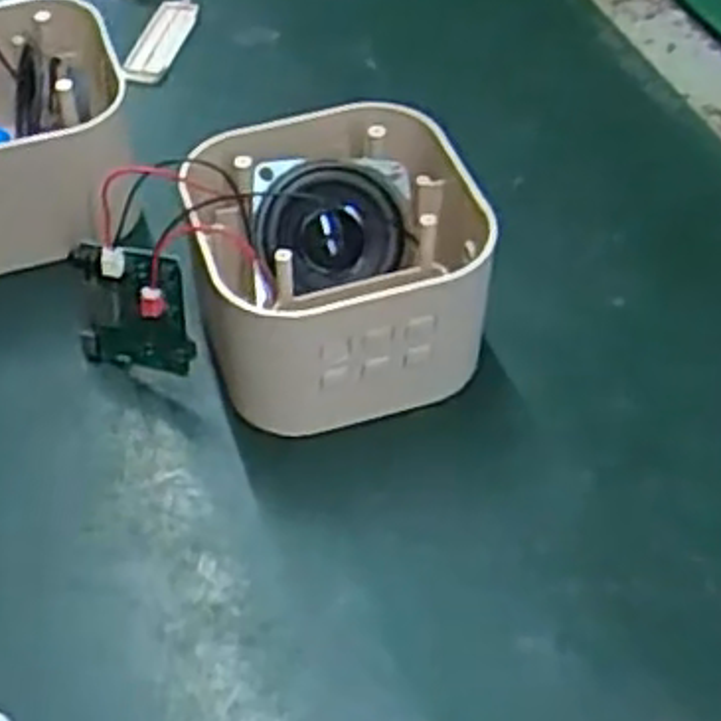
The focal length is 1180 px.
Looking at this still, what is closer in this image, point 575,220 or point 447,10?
point 575,220

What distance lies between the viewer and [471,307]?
1.184ft

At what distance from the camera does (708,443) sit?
0.373 metres

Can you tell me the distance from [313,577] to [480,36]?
0.279 metres

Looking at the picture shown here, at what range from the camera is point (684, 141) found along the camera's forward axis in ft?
1.549

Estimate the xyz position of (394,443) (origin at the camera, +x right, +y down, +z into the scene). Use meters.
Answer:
(0.010, 0.026, 0.378)

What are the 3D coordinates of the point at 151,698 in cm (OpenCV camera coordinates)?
(-5.7, 9.2, 31.9)

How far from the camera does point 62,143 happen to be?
1.261 ft

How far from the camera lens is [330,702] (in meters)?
0.318

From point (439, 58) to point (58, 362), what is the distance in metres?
0.224

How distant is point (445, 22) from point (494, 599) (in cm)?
28.5

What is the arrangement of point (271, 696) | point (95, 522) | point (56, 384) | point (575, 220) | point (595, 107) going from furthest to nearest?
point (595, 107), point (575, 220), point (56, 384), point (95, 522), point (271, 696)

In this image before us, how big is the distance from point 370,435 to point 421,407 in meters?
0.019

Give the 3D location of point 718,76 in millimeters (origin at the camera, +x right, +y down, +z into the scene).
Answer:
(147, -118, 501)

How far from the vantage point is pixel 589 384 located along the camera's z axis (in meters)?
0.390

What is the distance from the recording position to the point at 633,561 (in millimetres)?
346

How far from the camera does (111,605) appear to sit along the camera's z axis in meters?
0.338

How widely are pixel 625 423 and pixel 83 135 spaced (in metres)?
0.199

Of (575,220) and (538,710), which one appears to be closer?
(538,710)

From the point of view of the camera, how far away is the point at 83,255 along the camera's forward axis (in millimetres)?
379

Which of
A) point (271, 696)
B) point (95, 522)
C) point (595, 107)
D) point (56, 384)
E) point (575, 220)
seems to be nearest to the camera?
point (271, 696)

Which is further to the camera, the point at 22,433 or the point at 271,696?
the point at 22,433

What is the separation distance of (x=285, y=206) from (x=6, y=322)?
0.113m
